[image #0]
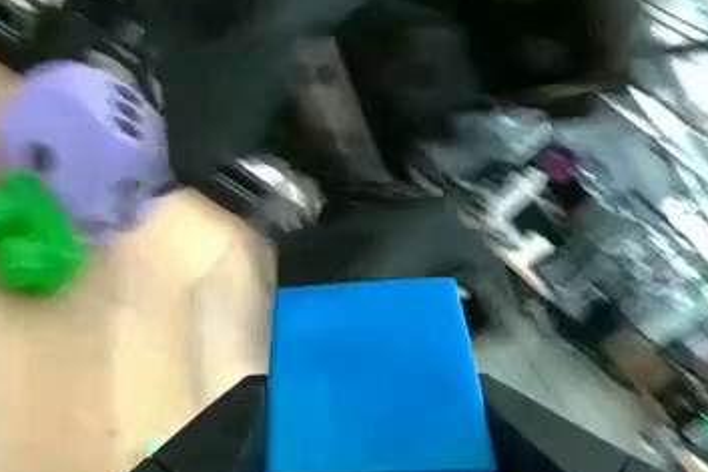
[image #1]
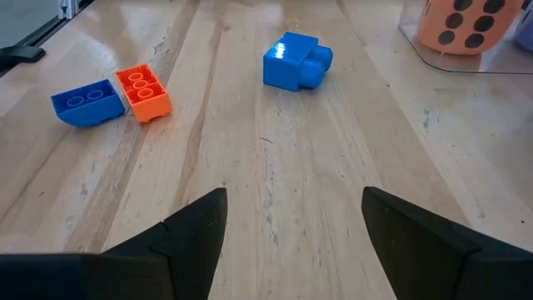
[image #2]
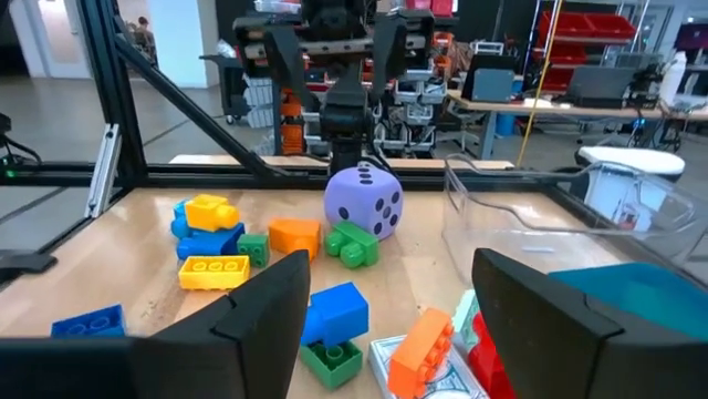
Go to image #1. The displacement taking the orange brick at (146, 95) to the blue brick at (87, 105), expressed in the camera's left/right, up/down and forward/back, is 0.040 m to the left, 0.013 m down and 0.022 m back.
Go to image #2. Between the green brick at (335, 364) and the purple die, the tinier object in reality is the green brick.
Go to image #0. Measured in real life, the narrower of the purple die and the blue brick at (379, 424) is the blue brick.
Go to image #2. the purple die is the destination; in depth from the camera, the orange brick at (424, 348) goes farther
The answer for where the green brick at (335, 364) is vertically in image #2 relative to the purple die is down.
